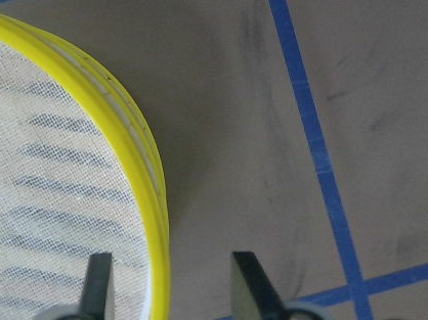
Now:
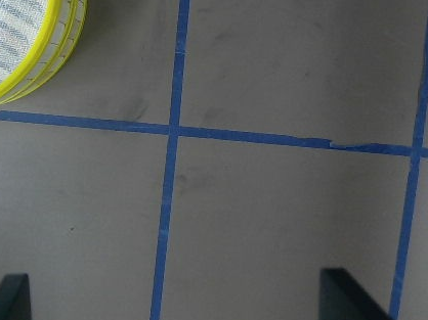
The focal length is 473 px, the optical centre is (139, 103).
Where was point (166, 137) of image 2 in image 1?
[350, 304]
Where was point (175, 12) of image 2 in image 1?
[295, 115]
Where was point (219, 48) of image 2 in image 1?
[381, 143]
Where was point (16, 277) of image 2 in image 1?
on the gripper
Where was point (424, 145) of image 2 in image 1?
out of view
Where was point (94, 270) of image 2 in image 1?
out of view
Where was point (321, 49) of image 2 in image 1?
out of view
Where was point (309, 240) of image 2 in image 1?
out of view
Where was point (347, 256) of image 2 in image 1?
out of view
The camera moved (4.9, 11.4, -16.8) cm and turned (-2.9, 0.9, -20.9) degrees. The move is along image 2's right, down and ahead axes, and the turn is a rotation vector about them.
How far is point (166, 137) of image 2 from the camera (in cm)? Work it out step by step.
In image 1: (350, 304)
Lens distortion: small
Without the rotation = (350, 304) rotated by (2.9, -0.9, 20.9) degrees = (258, 334)
Disparity in y = 334 - 137 = 197 px
Pixels from centre = 334 - 103 = 231 px
Depth = (focal length * move down - pixels from centre * move ahead) / disparity = (473 * 11.4 - 231 * (-16.8)) / 197 = (5392.2 - (-3880.8)) / 197 = 9273 / 197 = 47.1 cm
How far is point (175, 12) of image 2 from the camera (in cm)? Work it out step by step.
In image 1: (295, 115)
Lens distortion: small
Without the rotation = (295, 115) rotated by (2.9, -0.9, 20.9) degrees = (276, 145)
Disparity in y = 145 - 12 = 133 px
Pixels from centre = 145 - 103 = 42 px
Depth = (focal length * move down - pixels from centre * move ahead) / disparity = (473 * 11.4 - 42 * (-16.8)) / 133 = (5392.2 - (-705.6)) / 133 = 6097.8 / 133 = 45.8 cm
